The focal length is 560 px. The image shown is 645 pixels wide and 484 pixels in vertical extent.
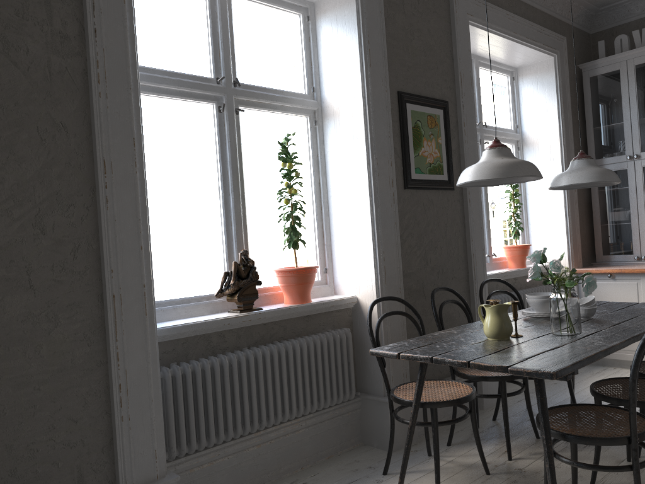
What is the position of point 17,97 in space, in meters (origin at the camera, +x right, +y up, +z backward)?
(-1.20, 0.53, -2.04)

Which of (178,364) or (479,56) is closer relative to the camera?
(178,364)

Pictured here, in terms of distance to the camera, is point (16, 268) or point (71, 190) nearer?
point (16, 268)

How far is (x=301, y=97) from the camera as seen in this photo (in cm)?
348

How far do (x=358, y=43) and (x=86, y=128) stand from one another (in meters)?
1.70

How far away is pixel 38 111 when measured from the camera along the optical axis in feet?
6.83

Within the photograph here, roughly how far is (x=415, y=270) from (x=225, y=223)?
123 centimetres

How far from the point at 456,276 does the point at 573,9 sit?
3.11m

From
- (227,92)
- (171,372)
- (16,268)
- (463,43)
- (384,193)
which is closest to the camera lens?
(16,268)

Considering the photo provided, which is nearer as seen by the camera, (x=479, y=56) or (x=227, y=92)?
(x=227, y=92)

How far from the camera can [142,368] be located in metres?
2.27

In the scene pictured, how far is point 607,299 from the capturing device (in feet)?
15.7

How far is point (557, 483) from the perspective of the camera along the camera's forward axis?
2.69 m

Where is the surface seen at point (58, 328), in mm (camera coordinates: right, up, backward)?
(-1081, -322, -2092)

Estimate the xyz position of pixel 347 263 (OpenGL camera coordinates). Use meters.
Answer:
(0.00, -0.13, -3.44)

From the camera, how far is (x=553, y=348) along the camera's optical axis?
2341 millimetres

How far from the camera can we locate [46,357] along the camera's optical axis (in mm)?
2059

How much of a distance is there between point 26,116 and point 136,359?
101 cm

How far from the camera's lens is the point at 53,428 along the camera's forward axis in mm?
2064

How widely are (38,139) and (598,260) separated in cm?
476

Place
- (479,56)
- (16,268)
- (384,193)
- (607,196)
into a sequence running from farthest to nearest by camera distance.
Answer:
(607,196) > (479,56) > (384,193) > (16,268)

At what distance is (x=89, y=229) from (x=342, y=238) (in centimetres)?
161

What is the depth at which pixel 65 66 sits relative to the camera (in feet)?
7.07
